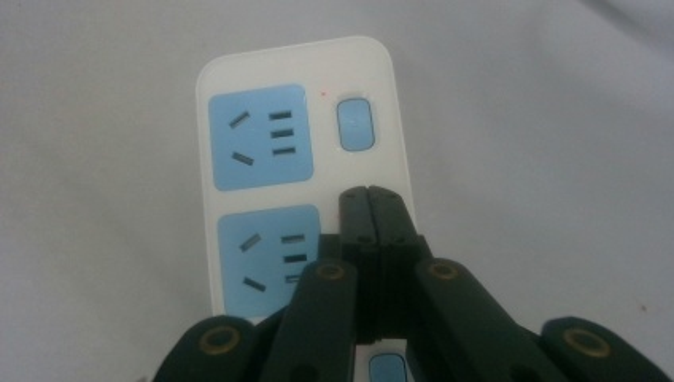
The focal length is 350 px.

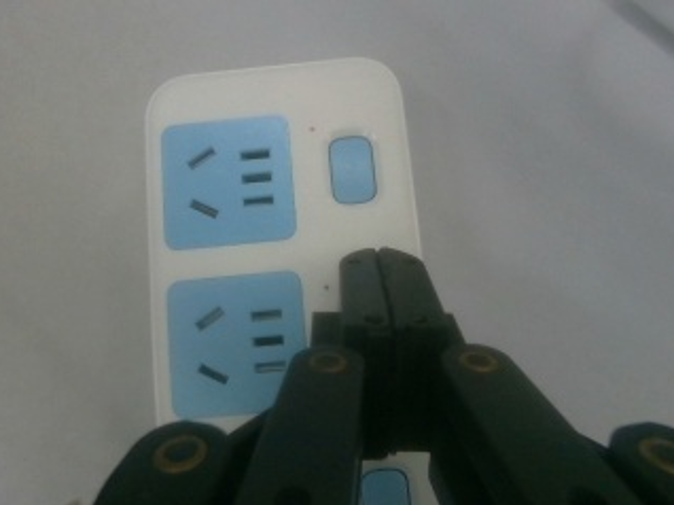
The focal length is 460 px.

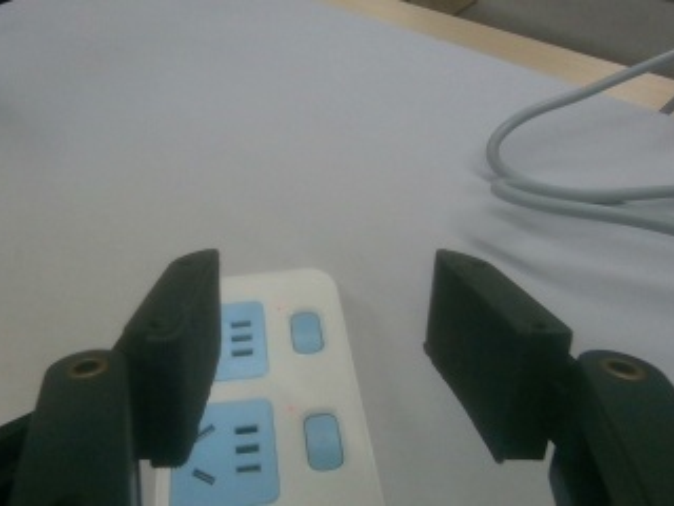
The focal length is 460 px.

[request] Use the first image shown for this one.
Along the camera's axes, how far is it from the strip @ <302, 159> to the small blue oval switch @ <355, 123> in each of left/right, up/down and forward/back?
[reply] 1.8 centimetres to the right, then 1.2 centimetres up, then 0.1 centimetres forward
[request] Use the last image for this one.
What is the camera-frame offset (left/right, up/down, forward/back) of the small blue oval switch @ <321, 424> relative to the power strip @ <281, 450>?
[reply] 1.3 centimetres to the right, then 0.7 centimetres up, then 0.5 centimetres forward
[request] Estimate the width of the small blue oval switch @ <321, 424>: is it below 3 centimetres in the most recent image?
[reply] yes
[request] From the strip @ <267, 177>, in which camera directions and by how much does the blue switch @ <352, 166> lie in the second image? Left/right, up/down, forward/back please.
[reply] 2.2 centimetres to the right, then 0.3 centimetres up, then 0.0 centimetres forward
